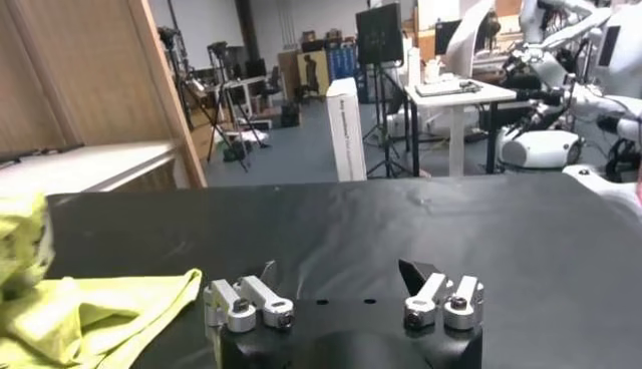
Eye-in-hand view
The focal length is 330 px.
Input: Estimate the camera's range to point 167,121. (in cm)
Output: I'd estimate 161.9 cm.
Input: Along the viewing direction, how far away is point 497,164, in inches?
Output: Looks like 103.1 in.
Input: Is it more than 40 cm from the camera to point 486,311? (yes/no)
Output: no
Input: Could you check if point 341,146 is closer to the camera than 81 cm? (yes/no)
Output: no
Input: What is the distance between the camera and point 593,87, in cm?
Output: It's roughly 129.6 cm from the lens.
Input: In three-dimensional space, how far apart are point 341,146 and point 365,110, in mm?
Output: ~4712 mm
